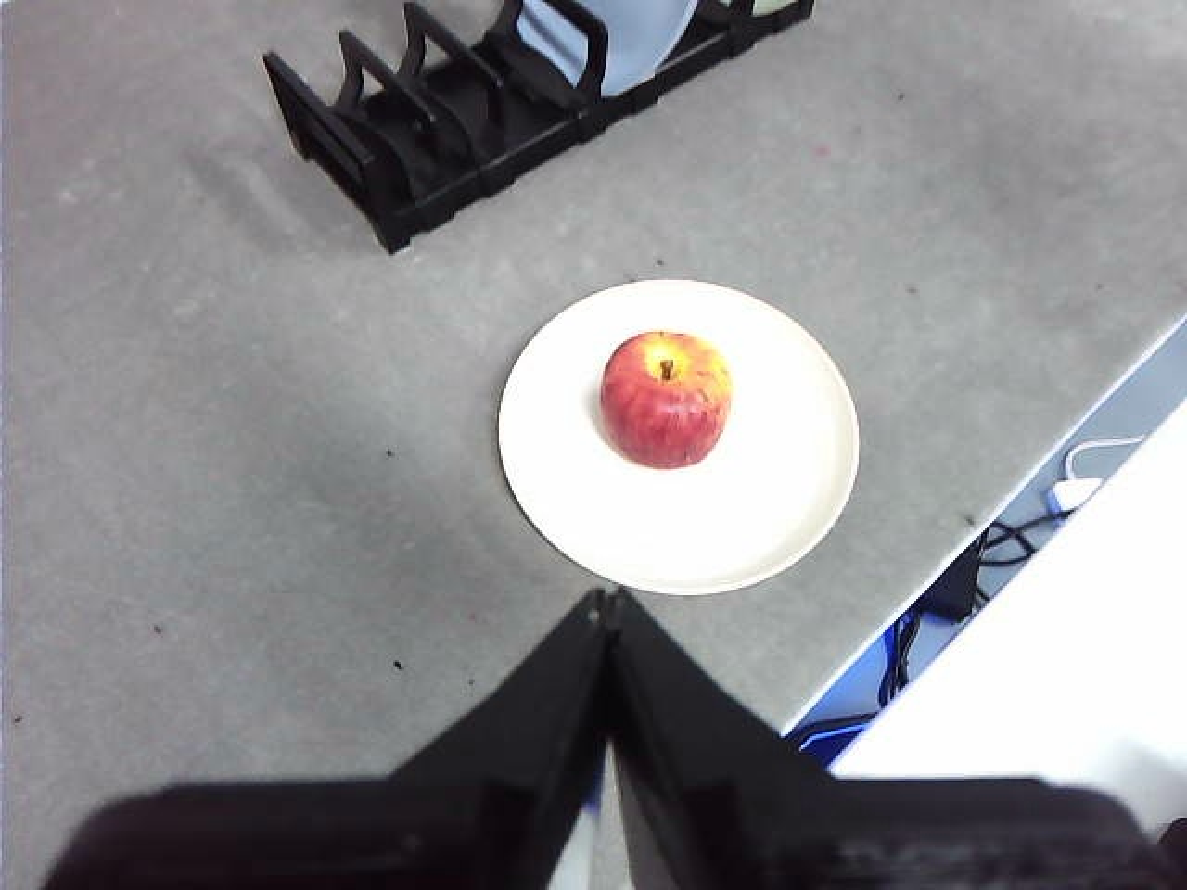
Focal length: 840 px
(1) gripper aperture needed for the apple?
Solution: 6.9 centimeters.
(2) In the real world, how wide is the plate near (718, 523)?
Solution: 20.5 centimeters.
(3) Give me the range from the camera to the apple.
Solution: 44.5 centimeters.
